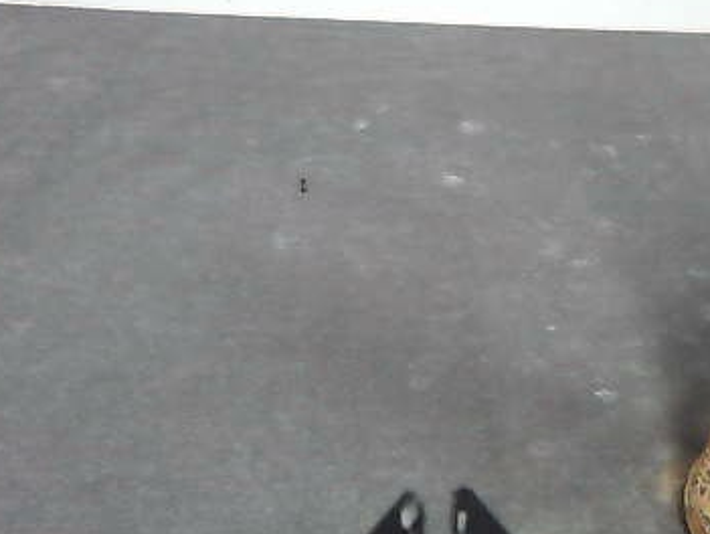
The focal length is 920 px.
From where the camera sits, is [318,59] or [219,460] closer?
[219,460]

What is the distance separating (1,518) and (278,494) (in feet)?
0.26

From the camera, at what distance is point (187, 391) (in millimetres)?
330

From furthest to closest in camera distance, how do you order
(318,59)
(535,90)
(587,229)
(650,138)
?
(318,59), (535,90), (650,138), (587,229)

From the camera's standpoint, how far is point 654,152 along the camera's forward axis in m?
0.51

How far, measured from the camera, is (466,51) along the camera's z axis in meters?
0.65

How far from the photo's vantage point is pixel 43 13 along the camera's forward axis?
0.70 m

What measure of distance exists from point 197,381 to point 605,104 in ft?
1.14

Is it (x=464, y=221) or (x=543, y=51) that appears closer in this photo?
(x=464, y=221)

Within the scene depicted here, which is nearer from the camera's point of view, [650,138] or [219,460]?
[219,460]

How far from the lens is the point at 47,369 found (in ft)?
1.12

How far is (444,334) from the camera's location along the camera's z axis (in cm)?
36.0

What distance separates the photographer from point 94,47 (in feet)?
2.10

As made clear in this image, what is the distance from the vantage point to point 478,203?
455 millimetres

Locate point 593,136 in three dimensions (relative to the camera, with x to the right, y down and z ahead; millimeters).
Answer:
(138, -76, 526)

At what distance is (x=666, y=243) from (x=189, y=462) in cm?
24.5

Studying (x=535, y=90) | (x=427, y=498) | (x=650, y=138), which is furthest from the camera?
(x=535, y=90)

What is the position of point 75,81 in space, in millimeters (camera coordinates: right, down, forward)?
(-168, -112, 582)

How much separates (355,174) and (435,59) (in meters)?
0.19

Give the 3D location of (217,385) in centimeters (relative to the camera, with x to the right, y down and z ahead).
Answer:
(-4.9, 4.3, 33.4)

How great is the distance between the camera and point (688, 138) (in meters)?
0.52

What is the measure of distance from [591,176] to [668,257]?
0.09 m

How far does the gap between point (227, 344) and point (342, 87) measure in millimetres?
274
